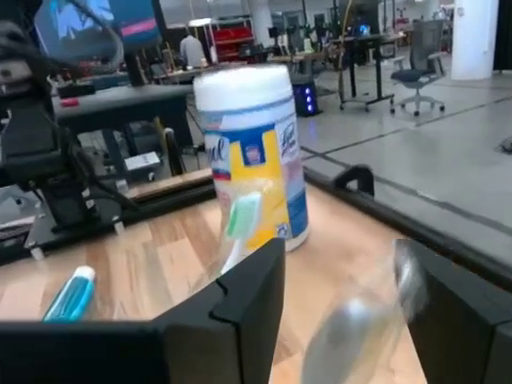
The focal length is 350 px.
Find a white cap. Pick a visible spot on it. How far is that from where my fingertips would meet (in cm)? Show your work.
Where the fingertips would meet: at (340, 251), depth ≈ 10.9 cm
White cap: at (246, 86), depth ≈ 34.6 cm
Forward = object depth - fingertip depth = 34.6 - 10.9 = 23.7 cm
Right of the fingertips ≈ -7.1 cm
Down from the fingertips ≈ -12.4 cm
Total distance = √(forward² + right² + down²) = √(23.7² + (-7.1)² + (-12.4)²) = 27.7 cm
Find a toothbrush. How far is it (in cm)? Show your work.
Pixel: (246, 207)
Opposite edges: (225, 229), (251, 235)
Apparent size = √((251 - 225)² + (235 - 229)²) = 27 px
Actual size ≈ 1.5 cm
Depth = focal length × actual size / apparent size = 350 × 1.5 / 27 = 19.4 cm
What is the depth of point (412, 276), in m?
0.090
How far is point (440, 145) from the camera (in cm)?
335.6
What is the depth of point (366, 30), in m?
4.812
